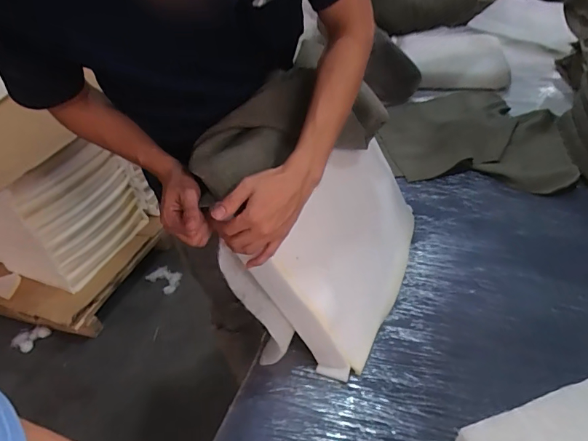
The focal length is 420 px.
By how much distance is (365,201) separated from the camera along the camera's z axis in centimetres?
80.2

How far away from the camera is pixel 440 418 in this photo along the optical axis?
644mm

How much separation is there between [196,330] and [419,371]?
99.5cm

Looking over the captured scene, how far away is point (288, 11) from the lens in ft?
1.822

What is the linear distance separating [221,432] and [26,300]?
1379mm

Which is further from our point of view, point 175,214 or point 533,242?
point 533,242

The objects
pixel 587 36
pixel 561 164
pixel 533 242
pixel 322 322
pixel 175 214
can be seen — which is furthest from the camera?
pixel 587 36

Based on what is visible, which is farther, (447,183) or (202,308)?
(202,308)

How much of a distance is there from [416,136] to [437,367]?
2.352 feet

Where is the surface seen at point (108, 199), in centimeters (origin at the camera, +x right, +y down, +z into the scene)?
(-77.5, -8.7, 175.5)

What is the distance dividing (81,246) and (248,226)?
136.8 centimetres

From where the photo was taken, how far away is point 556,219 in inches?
38.64

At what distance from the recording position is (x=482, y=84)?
4.846ft

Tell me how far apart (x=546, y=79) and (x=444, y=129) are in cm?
66.3

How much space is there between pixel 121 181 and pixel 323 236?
4.410 feet

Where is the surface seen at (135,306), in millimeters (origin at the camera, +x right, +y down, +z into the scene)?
(-641, 346, 1699)

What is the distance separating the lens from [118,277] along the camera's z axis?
1.694m

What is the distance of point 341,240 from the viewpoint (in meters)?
0.720

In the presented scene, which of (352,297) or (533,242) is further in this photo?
(533,242)

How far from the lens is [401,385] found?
69.7 centimetres

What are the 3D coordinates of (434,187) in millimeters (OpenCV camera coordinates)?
(366, -86, 1090)

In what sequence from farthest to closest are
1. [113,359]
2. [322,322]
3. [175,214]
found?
1. [113,359]
2. [322,322]
3. [175,214]

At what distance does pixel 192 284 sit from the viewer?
1746 millimetres
